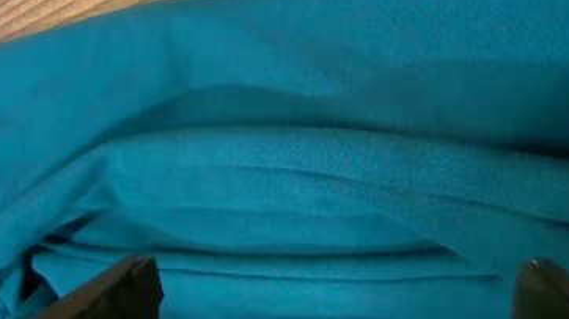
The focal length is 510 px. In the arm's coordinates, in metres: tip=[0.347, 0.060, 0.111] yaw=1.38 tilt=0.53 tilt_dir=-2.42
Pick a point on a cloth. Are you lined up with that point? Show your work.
Cloth: pixel (351, 140)
Where the gripper would land: (441, 174)
Error right in the image ≈ -0.035 m
Error up in the image ≈ 0.008 m
Image right, in the arm's axes = (cos(yaw), sin(yaw)) = (cos(1.38), sin(1.38)) = (0.190, 0.982)
Image up, in the arm's axes = (-sin(yaw), cos(yaw)) = (-0.982, 0.190)
Move = error right · image right + error up · image up = -0.035 · (0.190, 0.982) + 0.008 · (-0.982, 0.190) = (-0.015, -0.033) m
New position = tip + move = (0.347, 0.060) + (-0.015, -0.033) = (0.332, 0.027) m
Length of the move = √((-0.015)² + (-0.033)²) = 0.036 m
Lined up (within 0.02 m)? 0.036 ≥ 0.02, so no
